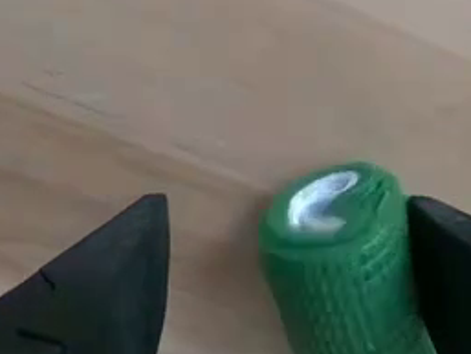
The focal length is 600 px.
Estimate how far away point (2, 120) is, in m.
0.11
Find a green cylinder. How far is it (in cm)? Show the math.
Position in the image: (349, 288)
Opposite edges: (286, 335), (416, 300)
Size in pixels = √((416 − 286)² + (335 − 300)²) = 135 px
Real size ≈ 2.3 cm
Depth = focal length × real size ÷ size in pixels = 600 × 2.3 ÷ 135 = 10.2 cm
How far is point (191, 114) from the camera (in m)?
0.11
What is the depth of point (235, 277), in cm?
12.5
